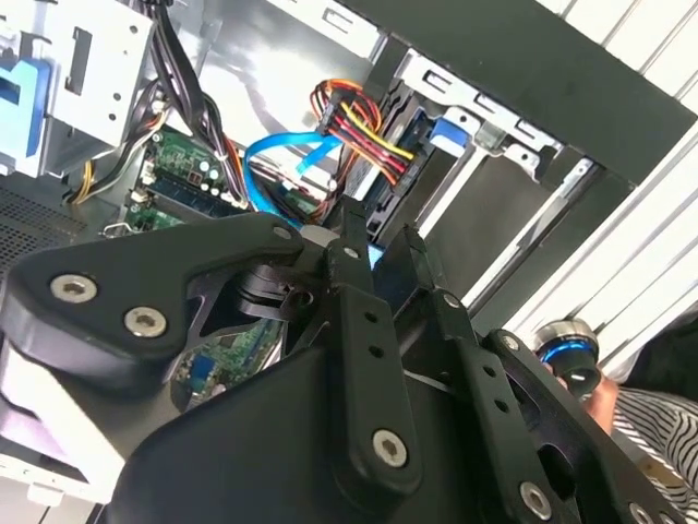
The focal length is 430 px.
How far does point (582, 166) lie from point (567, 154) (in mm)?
10

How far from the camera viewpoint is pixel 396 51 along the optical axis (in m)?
0.173

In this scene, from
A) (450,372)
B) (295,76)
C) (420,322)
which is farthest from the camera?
(295,76)

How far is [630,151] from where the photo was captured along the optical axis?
185mm

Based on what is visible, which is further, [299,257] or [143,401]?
[299,257]

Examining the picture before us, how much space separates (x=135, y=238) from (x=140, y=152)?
32.0 centimetres

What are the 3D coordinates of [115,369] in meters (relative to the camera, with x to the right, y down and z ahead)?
(-0.034, 0.016, 0.063)

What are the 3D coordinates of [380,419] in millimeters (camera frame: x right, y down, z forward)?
(5, 24, 66)

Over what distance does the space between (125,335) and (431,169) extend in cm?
17.7

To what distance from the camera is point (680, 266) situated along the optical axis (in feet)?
1.368

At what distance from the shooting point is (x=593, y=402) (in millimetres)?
458

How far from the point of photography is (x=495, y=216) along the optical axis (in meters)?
0.280

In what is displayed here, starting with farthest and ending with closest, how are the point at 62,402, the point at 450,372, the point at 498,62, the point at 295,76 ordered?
the point at 295,76 > the point at 498,62 > the point at 450,372 > the point at 62,402

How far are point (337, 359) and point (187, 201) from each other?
1.018 ft

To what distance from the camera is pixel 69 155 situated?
0.234 meters

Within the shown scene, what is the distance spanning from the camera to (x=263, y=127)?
0.359m

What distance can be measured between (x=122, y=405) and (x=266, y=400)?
2.2cm

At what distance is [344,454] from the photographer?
0.061 m

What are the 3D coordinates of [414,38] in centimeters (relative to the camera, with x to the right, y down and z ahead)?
(2.6, -8.5, 16.6)

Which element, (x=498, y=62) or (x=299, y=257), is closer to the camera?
(x=299, y=257)

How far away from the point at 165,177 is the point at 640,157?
33.0 centimetres

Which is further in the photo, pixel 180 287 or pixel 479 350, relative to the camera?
pixel 479 350

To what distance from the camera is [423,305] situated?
4.76 inches
